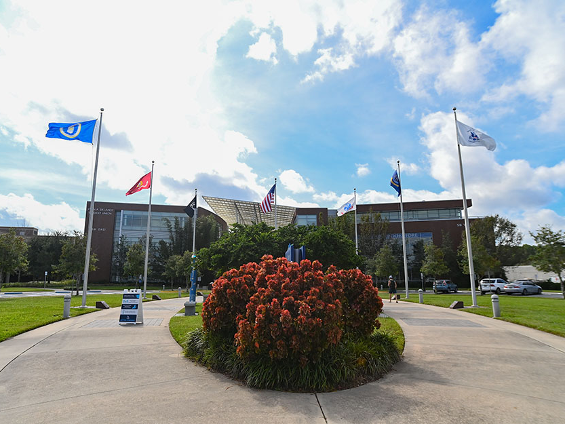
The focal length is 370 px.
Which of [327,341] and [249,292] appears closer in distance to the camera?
[327,341]

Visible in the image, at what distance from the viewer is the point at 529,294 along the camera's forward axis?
34959 millimetres

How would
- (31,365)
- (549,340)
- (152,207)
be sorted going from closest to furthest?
(31,365)
(549,340)
(152,207)

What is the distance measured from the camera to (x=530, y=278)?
48688 mm

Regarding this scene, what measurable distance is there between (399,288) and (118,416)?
169 feet

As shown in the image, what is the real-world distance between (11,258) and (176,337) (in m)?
26.3

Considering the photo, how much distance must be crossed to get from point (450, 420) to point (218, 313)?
411cm

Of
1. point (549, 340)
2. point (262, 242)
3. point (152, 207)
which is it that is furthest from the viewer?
point (152, 207)

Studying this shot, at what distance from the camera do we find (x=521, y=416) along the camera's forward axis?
14.5 feet

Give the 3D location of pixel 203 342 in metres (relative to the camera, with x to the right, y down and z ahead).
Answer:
(-1.61, 2.67, 7.42)

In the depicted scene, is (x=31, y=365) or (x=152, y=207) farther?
(x=152, y=207)

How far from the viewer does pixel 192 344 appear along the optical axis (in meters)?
7.68

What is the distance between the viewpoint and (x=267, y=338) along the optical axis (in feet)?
18.5

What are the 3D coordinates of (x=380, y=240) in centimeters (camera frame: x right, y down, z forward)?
(1314, 384, 4925)

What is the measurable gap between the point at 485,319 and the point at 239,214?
39.8m

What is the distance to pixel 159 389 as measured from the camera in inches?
212

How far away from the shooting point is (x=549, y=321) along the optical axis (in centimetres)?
1313

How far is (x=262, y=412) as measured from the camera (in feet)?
14.8

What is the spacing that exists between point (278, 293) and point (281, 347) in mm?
996

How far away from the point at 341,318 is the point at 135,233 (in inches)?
2154

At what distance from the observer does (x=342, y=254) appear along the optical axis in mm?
16214

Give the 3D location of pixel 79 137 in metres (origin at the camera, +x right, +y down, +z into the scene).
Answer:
(-9.71, -3.56, 17.30)

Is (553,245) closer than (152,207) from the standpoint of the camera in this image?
Yes
